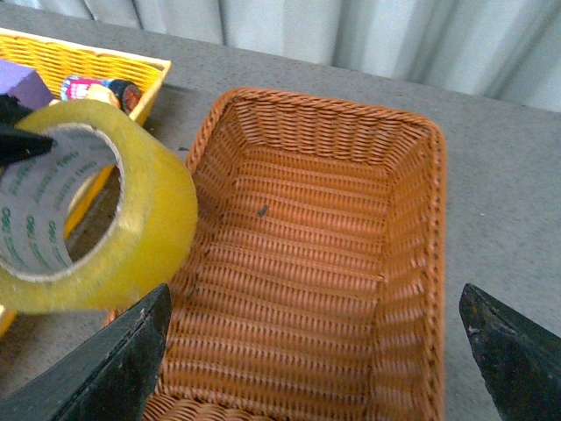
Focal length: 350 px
Query: The tape is the target. Does the purple block at (20,81) need to go farther from the camera or closer to it to reach it? Answer with one word.
Result: Closer
Query: Need to move the gripper away from the purple block at (20,81) — which way sideways should it go?
Result: Right
Query: The spot occupied by the basket at (308,285) is where the purple block at (20,81) needs to end up; what move in the camera's left/right, up/down and forward/back directions gets it there?
Result: 12.4 inches right, 8.4 inches down, 2.4 inches back
